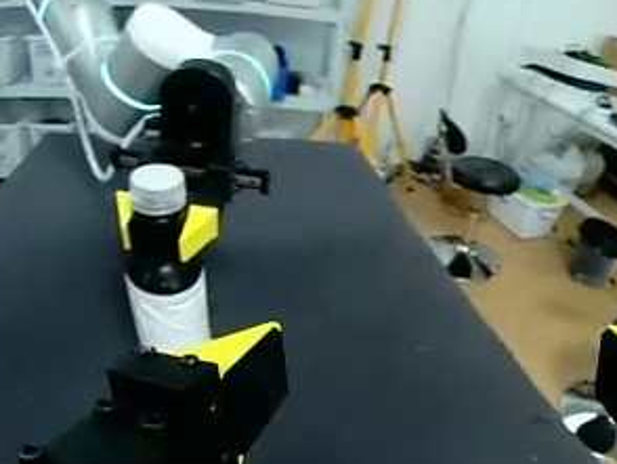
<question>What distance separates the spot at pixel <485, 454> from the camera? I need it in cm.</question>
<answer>32.5 centimeters</answer>
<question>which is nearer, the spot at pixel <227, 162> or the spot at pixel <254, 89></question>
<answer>The spot at pixel <227, 162></answer>
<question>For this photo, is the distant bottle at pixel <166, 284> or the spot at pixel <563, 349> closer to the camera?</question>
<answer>The distant bottle at pixel <166, 284></answer>
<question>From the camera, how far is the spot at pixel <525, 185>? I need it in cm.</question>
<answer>234.0 centimeters</answer>
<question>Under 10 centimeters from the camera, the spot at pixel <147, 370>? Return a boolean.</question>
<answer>True</answer>
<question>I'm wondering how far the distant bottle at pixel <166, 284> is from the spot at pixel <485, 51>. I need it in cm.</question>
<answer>276.1 centimeters</answer>
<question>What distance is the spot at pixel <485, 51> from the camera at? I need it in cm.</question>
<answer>248.8 centimeters</answer>
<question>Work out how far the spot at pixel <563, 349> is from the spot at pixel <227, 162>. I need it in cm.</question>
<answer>160.7 centimeters</answer>
